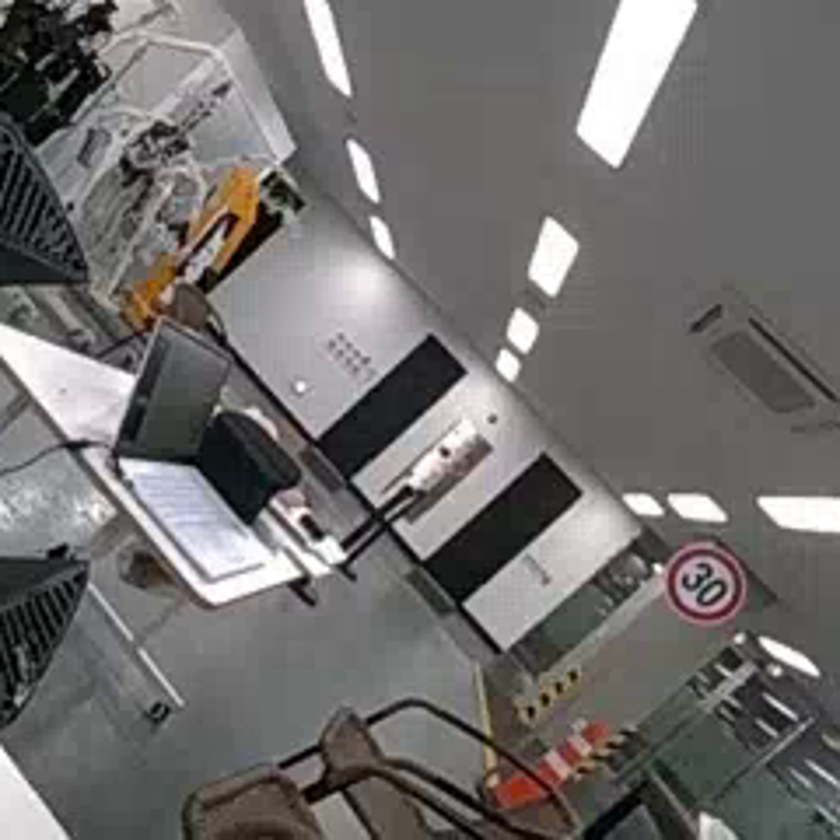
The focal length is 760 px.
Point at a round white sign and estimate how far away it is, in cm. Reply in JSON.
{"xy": [701, 575], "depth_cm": 448.6}
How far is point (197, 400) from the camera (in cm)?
141.0
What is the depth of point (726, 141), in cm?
294.1
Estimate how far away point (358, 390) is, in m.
9.06
